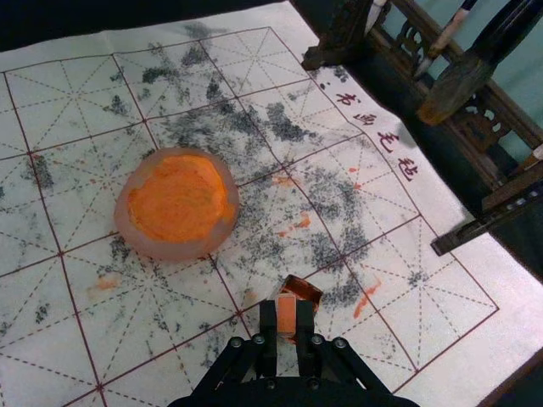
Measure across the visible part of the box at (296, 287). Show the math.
Physical size ≈ 2.7 cm
Endpoints: (284, 281), (319, 300)
Size in pixels = √((319 − 284)² + (300 − 281)²) = 40 px
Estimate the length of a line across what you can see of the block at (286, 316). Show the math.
Physical size ≈ 1.9 cm
Endpoints: (286, 293), (286, 337)
Size in pixels = 337 − 293 = 44 px
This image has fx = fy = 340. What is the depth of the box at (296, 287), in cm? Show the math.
Distance from the camera = focal length × physical size / size in pixels = 340 × 2.7 / 40 = 23.0 cm
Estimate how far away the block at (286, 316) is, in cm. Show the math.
Distance from the camera = focal length × physical size / size in pixels = 340 × 1.9 / 44 = 14.7 cm
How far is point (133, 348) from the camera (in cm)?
22.2
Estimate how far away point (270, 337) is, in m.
0.139
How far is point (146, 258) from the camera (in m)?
0.255
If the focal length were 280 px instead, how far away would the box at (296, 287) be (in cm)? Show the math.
Distance from the camera = focal length × physical size / size in pixels = 280 × 2.7 / 40 = 18.9 cm
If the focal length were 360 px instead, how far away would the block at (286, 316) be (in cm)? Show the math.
Distance from the camera = focal length × physical size / size in pixels = 360 × 1.9 / 44 = 15.5 cm
